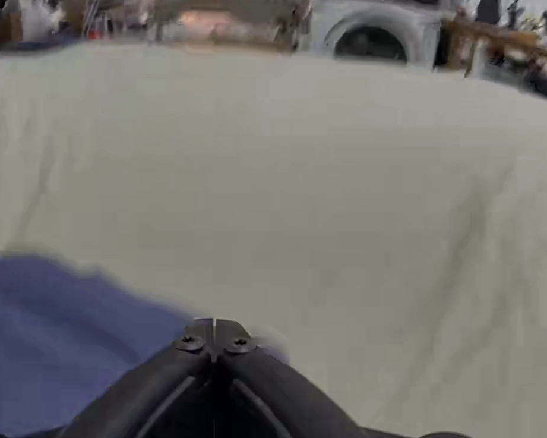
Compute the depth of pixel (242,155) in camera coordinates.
40.8 cm from the camera.

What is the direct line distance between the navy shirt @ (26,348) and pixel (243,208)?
roughly 22.5 cm

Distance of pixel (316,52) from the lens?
Looks like 143.5 cm.

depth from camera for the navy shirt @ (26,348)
Roughly 17.6 cm.

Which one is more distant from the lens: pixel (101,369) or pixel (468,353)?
Pixel (468,353) is more distant.

